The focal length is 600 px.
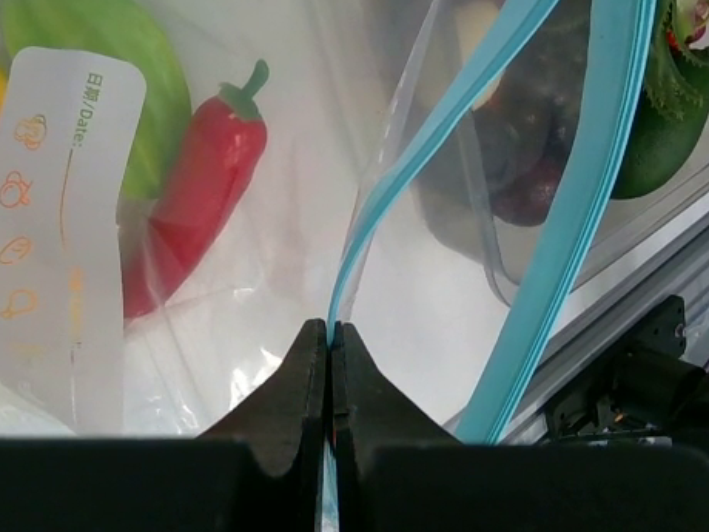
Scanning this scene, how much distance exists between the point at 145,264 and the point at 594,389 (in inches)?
16.49

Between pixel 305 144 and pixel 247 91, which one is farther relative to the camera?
pixel 305 144

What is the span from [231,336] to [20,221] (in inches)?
5.41

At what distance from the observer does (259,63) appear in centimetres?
30.9

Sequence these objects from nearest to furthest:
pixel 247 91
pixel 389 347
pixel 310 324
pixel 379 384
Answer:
pixel 379 384, pixel 310 324, pixel 247 91, pixel 389 347

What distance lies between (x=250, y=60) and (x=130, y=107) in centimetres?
9.6

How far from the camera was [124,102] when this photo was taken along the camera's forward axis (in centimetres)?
22.5

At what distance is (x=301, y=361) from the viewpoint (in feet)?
0.368

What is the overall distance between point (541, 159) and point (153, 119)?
0.764 ft

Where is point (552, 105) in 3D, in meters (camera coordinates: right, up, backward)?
(0.121, 0.098, -0.367)

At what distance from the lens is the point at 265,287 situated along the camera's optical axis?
1.111ft

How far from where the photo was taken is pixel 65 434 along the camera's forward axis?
29.2 centimetres

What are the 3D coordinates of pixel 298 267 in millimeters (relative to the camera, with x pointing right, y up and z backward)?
(-33, -1, -348)

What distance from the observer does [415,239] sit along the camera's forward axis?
0.394 meters

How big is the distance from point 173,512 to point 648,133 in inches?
15.10

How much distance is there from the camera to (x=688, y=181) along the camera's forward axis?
0.412 m

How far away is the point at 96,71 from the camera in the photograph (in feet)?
0.715

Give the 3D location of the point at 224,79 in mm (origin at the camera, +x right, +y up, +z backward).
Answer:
(-66, 94, -300)

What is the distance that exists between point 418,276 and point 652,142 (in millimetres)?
163

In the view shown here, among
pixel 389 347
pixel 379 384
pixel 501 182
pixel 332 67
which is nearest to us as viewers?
pixel 379 384

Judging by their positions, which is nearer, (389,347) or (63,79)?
(63,79)

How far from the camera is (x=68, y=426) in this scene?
0.283m

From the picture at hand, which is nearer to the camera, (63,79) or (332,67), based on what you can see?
(63,79)
